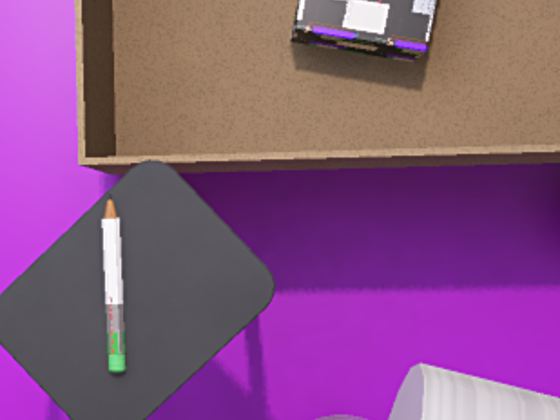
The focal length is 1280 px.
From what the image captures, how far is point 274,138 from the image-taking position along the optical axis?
37.99 inches

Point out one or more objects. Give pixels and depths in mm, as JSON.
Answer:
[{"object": "pencil", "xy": [113, 288], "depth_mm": 679}]

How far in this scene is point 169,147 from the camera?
962mm

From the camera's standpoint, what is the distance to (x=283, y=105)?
965 mm

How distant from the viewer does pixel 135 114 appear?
3.152 ft

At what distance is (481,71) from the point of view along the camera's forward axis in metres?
0.971

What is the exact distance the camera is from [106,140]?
0.880 metres

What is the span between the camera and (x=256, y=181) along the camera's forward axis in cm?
96.8

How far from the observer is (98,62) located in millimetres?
840

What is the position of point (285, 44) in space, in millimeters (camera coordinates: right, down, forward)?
(3, -122, 965)
